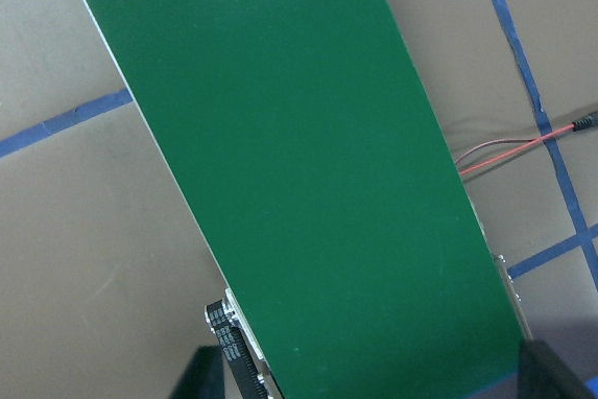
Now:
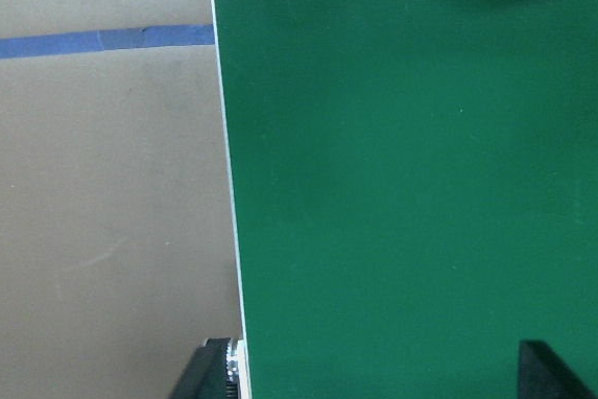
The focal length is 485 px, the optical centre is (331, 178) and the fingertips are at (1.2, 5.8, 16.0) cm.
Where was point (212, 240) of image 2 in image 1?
[184, 240]
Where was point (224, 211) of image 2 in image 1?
[186, 216]
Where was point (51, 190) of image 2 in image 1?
[51, 249]
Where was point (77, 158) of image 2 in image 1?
[61, 219]
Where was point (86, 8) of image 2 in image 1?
[27, 109]
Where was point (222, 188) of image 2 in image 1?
[178, 201]
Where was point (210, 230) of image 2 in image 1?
[180, 233]
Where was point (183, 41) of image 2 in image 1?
[108, 107]
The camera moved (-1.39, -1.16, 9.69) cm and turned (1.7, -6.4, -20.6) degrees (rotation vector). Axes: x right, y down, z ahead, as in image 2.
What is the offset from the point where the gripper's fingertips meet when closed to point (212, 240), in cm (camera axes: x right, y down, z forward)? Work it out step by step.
In image 1: (184, 240)
Lens distortion: small
With the camera's turn undone = (184, 240) rotated by (-1.7, 6.4, 20.6) degrees = (226, 208)
Parallax in y = 208 - 240 = -32 px
Pixels from centre = 208 - 178 = 30 px
Depth = (focal length × move down - pixels from centre × move ahead) / parallax = (485 × (-1.16) - 30 × 9.69) / (-32) = (-562.6 - 290.7) / (-32) = -853.3 / (-32) = 26.7 cm
Right of the camera = (x - centre x) × depth / focal length = (212 - 331) × 26.7 / 485 = -6.6 cm
Down from the camera = (y - centre y) × depth / focal length = (240 - 178) × 26.7 / 485 = 3.4 cm
From the fingertips = (right, down, depth) - fingertips = (-6.6, 3.4, 26.7) - (1.2, 5.8, 16.0) = (-7.8, -2.4, 10.7) cm
Would the fingertips close on that exact spot? no
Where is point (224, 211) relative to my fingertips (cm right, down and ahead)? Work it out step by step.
In image 1: (186, 216)
Lens distortion: small
With the camera's turn undone = (186, 216) rotated by (-1.7, 6.4, 20.6) degrees = (236, 186)
Parallax in y = 186 - 211 = -25 px
Pixels from centre = 186 - 178 = 8 px
Depth = (focal length × move down - pixels from centre × move ahead) / parallax = (485 × (-1.16) - 8 × 9.69) / (-25) = (-562.6 - 77.52) / (-25) = -640.12 / (-25) = 25.6 cm
Right of the camera = (x - centre x) × depth / focal length = (224 - 331) × 25.6 / 485 = -5.6 cm
Down from the camera = (y - centre y) × depth / focal length = (211 - 178) × 25.6 / 485 = 1.7 cm
From the fingertips = (right, down, depth) - fingertips = (-5.6, 1.7, 25.6) - (1.2, 5.8, 16.0) = (-6.8, -4.1, 9.6) cm
Would the fingertips close on that exact spot? no
